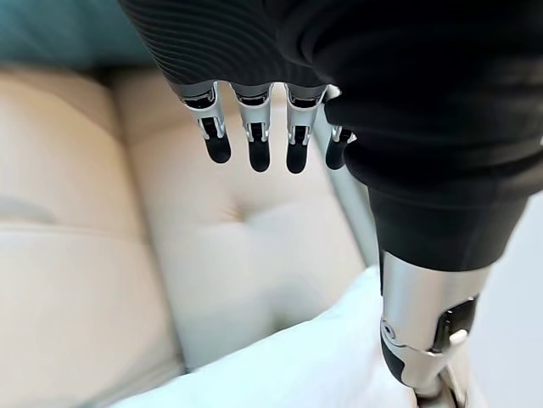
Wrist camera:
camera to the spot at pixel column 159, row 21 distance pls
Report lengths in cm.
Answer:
7 centimeters.
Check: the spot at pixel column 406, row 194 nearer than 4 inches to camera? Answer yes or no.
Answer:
Yes.
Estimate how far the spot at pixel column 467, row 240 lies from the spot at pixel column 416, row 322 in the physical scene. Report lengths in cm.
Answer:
3 centimeters.
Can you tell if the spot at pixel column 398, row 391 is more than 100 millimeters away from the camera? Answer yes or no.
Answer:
Yes.
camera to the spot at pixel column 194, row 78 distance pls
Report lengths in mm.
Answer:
92 millimeters.
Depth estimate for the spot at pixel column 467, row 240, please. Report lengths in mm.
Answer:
55 millimeters.
